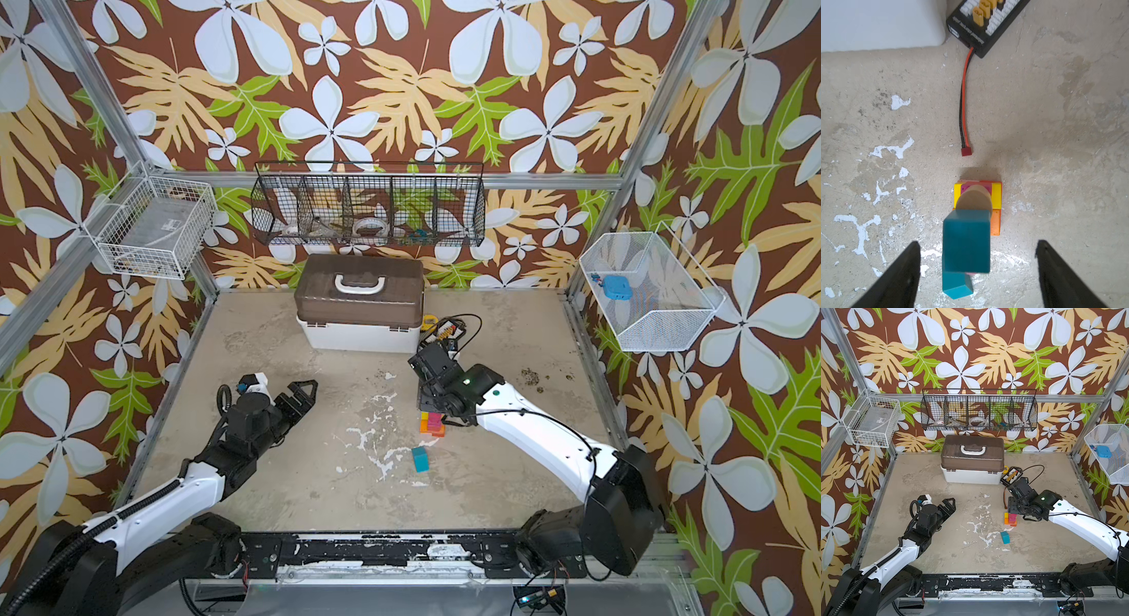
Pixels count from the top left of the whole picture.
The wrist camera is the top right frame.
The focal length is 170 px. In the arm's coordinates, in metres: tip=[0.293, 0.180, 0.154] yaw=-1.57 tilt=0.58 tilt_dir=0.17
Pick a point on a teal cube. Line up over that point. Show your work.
Teal cube: pixel (966, 239)
Spot straight below the gripper: (977, 244)
Error right in the image ≈ -0.007 m
Error up in the image ≈ 0.002 m
Image right, in the arm's axes = (cos(yaw), sin(yaw)) = (cos(-1.57), sin(-1.57)) = (0.001, -1.000)
Image up, in the arm's axes = (-sin(yaw), cos(yaw)) = (1.000, 0.001)
Move = error right × image right + error up × image up = -0.007 × (0.001, -1.000) + 0.002 × (1.000, 0.001) = (0.002, 0.007) m
Target = tip + move = (0.293, 0.180) + (0.002, 0.007) = (0.295, 0.187) m
Length of the move = √(0.002² + 0.007²) = 0.007 m
Lined up before moving (within 0.02 m)? 0.007 < 0.02, so yes
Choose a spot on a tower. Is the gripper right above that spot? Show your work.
Tower: pixel (995, 194)
Spot straight below the gripper: (977, 244)
Error right in the image ≈ 0.012 m
Error up in the image ≈ 0.015 m
Image right, in the arm's axes = (cos(yaw), sin(yaw)) = (cos(-1.57), sin(-1.57)) = (0.001, -1.000)
Image up, in the arm's axes = (-sin(yaw), cos(yaw)) = (1.000, 0.001)
Move = error right × image right + error up × image up = 0.012 × (0.001, -1.000) + 0.015 × (1.000, 0.001) = (0.015, -0.012) m
Target = tip + move = (0.293, 0.180) + (0.015, -0.012) = (0.308, 0.168) m
Length of the move = √(0.015² + (-0.012)²) = 0.019 m
Lined up (within 0.02 m)? 0.019 < 0.02, so yes
